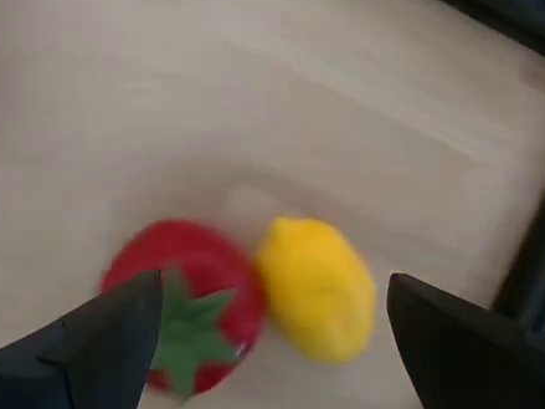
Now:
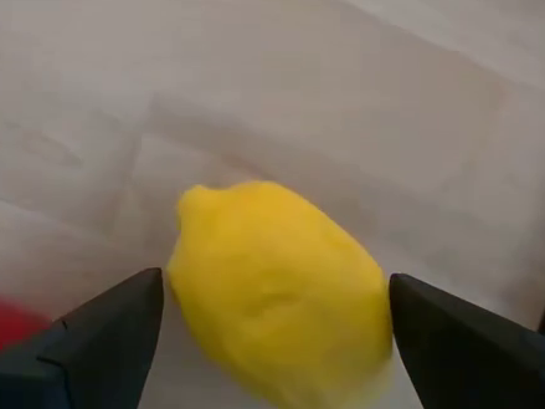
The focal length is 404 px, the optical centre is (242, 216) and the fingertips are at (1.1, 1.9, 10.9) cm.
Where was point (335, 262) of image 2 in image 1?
[352, 276]
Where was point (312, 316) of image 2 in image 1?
[341, 303]
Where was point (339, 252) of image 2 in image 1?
[353, 272]
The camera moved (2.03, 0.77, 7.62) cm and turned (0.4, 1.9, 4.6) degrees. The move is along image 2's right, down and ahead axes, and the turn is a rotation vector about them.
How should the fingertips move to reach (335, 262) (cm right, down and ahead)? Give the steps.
Same point in image 1: (352, 276)
Lens distortion: small
With the camera's turn undone = (352, 276) rotated by (-0.4, -1.9, -4.6) degrees = (342, 270)
Parallax in y = 270 - 262 = 8 px, too small to triangulate
Depth by eye ≈ 9.6 cm
Right of the camera = (x - centre x) · depth / focal length = (335 - 242) · 9.6 / 404 = 2.2 cm
Down from the camera = (y - centre y) · depth / focal length = (262 - 216) · 9.6 / 404 = 1.1 cm
From the fingertips = (right, down, depth) - fingertips = (2.2, 1.1, 9.6) - (1.1, 1.9, 10.9) = (1.1, -0.8, -1.3) cm
Between the fingers? maybe
